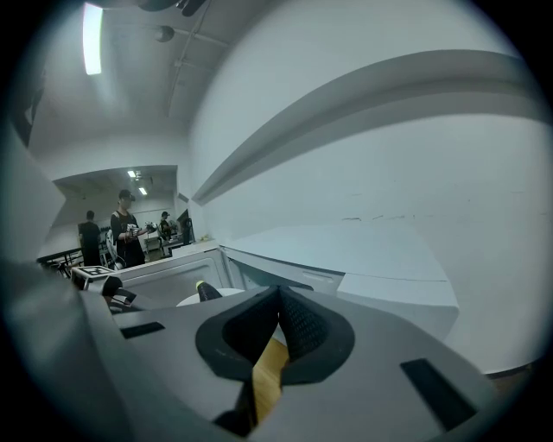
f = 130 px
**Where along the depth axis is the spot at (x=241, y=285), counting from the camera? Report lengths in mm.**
387 millimeters.

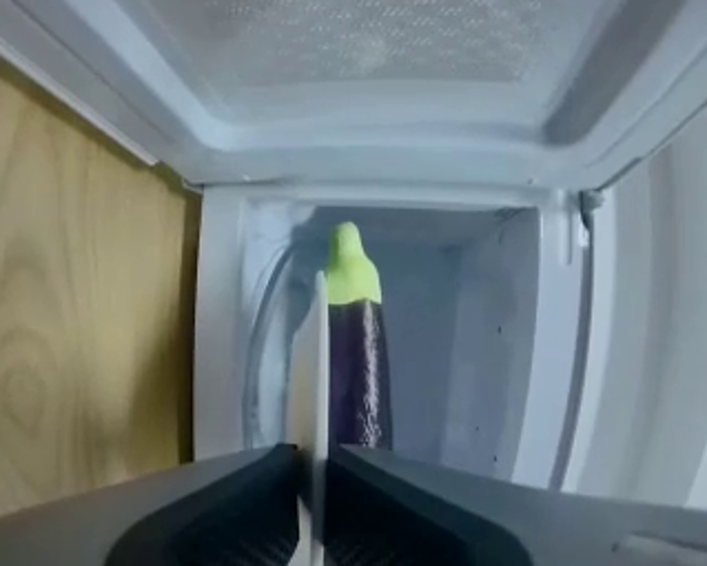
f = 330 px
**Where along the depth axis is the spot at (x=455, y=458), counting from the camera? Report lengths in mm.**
364 millimeters.

